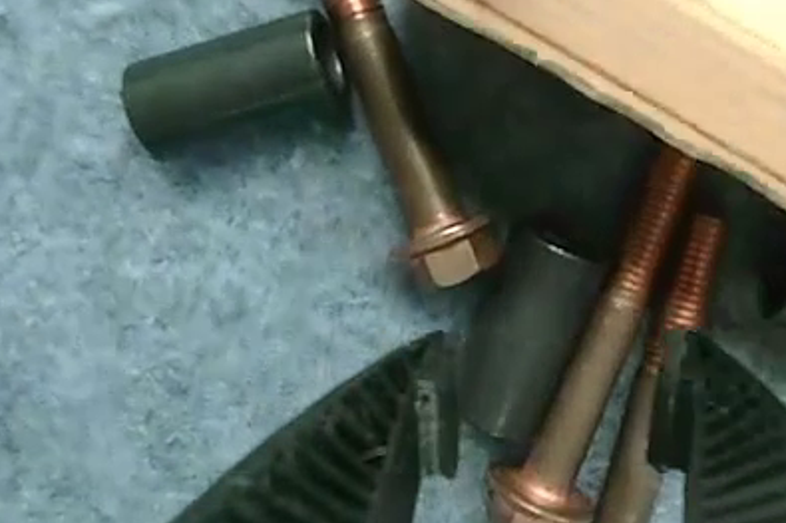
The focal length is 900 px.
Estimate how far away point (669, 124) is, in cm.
11.9
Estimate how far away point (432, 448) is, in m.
0.112
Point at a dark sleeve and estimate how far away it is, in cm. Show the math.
Location: (235, 80)
Opposite edges: (129, 121), (340, 61)
Size in the image = √((340 - 129)² + (121 - 61)²) = 219 px
Actual size ≈ 3.6 cm
Depth = focal length × actual size / size in the image = 900 × 3.6 / 219 = 14.8 cm
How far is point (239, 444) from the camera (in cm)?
17.2
